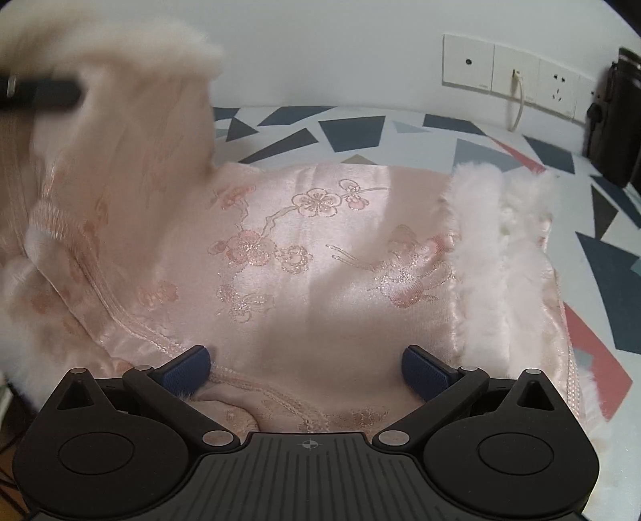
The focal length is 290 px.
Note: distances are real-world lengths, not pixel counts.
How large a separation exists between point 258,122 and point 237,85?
14.6cm

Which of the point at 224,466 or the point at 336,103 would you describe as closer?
the point at 224,466

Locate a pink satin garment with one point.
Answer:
(304, 256)

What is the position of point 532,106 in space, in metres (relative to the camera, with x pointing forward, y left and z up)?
(0.337, -0.391, 0.302)

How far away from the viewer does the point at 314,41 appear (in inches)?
16.07

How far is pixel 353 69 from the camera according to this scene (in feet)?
1.409

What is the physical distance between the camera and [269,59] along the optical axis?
0.455 metres

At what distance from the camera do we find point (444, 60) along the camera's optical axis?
1.177ft

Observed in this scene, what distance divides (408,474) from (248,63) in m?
0.637

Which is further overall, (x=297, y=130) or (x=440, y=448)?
(x=297, y=130)

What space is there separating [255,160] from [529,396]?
14.76 inches

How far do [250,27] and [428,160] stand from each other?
41.5cm

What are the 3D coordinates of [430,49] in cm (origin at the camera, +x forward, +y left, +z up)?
(35.4, -21.1, 38.1)

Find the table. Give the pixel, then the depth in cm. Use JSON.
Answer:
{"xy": [351, 132], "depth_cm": 39.4}

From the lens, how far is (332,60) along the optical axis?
16.87 inches

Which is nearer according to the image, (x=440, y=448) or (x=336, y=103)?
(x=440, y=448)

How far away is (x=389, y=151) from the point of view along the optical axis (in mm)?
347

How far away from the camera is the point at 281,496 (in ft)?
0.137

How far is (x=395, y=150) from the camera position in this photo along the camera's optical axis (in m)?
0.349
